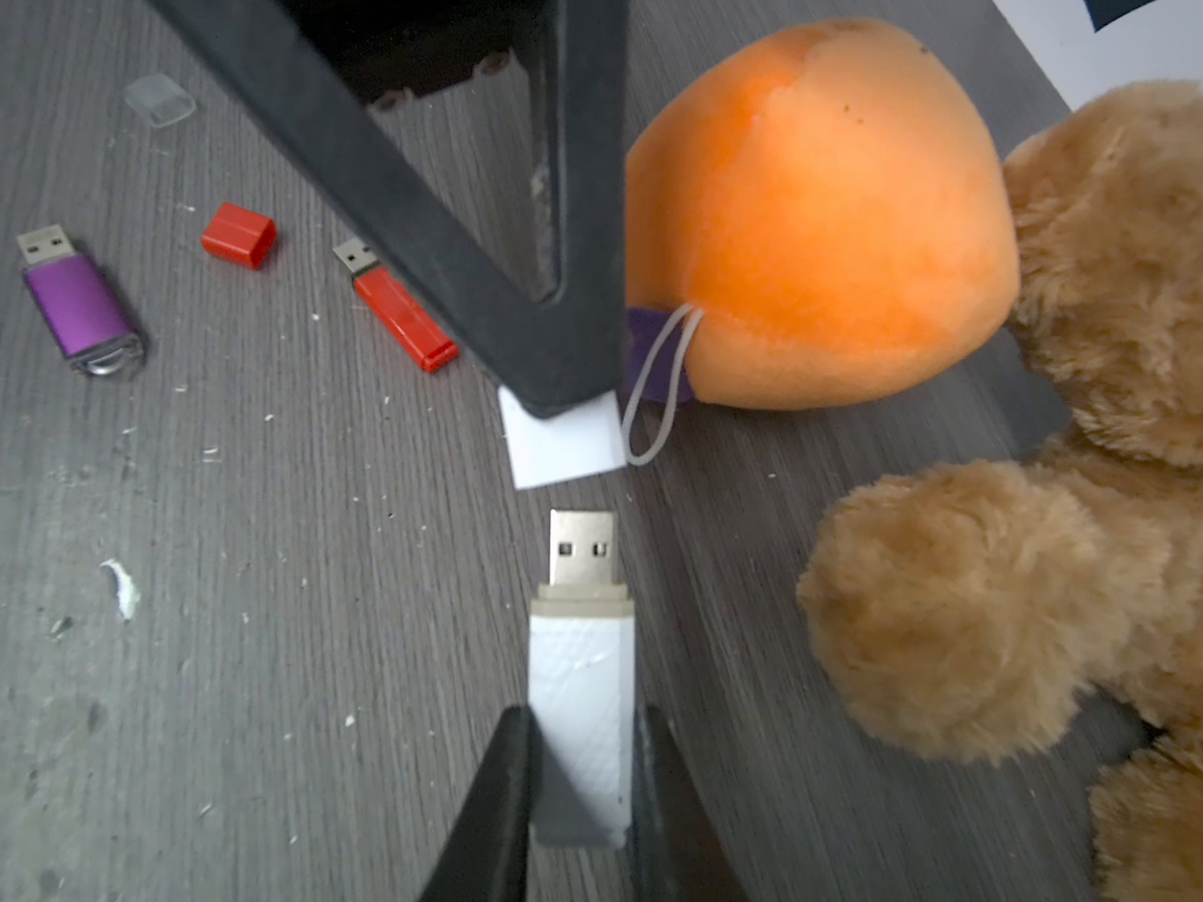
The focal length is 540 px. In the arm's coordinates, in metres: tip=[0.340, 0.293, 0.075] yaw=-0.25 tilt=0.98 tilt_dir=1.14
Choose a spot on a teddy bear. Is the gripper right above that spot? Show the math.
Teddy bear: pixel (1164, 565)
Spot straight below the gripper: (590, 732)
Gap right in the picture ≈ 0.146 m
Gap up in the picture ≈ 0.036 m
Picture right, in the arm's axes = (cos(yaw), sin(yaw)) = (cos(-0.25), sin(-0.25)) = (0.969, -0.247)
Picture up, in the arm's axes = (-sin(yaw), cos(yaw)) = (0.247, 0.969)
Move = gap right · picture right + gap up · picture up = 0.146 · (0.969, -0.247) + 0.036 · (0.247, 0.969) = (0.150, -0.001) m
New position = tip + move = (0.340, 0.293) + (0.150, -0.001) = (0.490, 0.292) m
Length of the move = √(0.150² + (-0.001)²) = 0.150 m
Lined up (within 0.02 m)? 0.150 ≥ 0.02, so no
